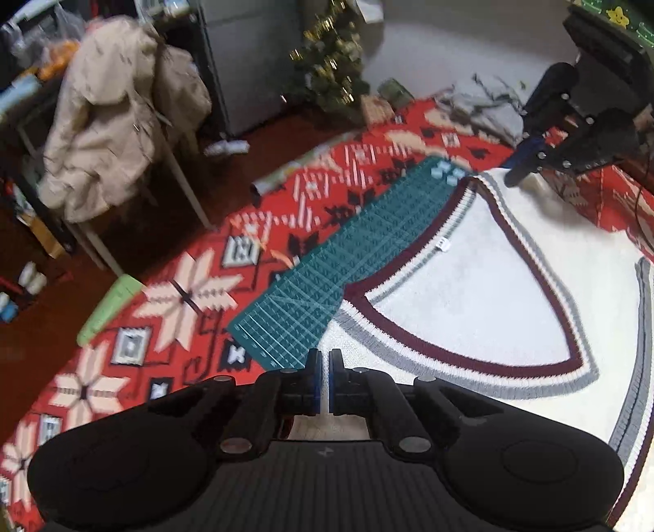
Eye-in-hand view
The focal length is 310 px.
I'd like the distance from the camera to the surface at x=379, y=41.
approximately 1021 mm
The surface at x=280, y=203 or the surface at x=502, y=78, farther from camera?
the surface at x=502, y=78
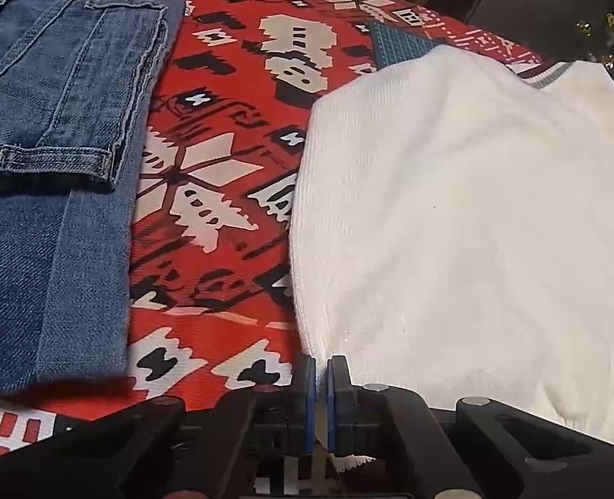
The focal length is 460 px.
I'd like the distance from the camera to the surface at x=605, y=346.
approximately 232 mm
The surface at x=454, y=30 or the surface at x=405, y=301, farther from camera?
the surface at x=454, y=30
